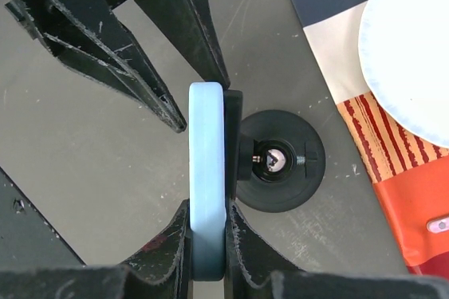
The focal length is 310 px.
Compute the lateral displacement of the white plate @ 417,26 from the center of the fingertips.
Answer:
right by 20.0 cm
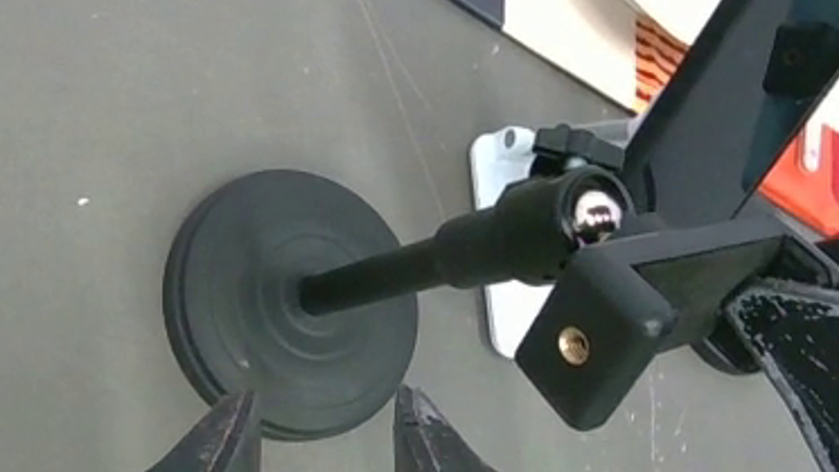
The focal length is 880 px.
Compute the lateral displacement of the black phone from the center of the fingertips.
Answer:
right by 16.6 cm
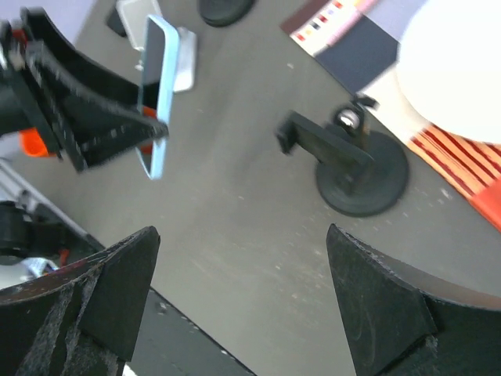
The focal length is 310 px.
Compute the lateral displacement of the patterned placemat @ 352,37 from the center of the fingertips.
Answer:
right by 14.8 cm
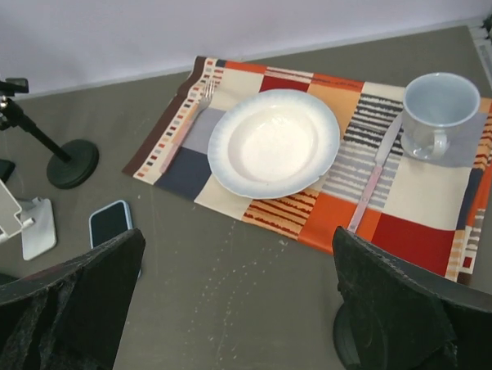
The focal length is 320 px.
Compute the lateral displacement of the knife from the center of the fingertips.
Answer:
right by 22.1 cm
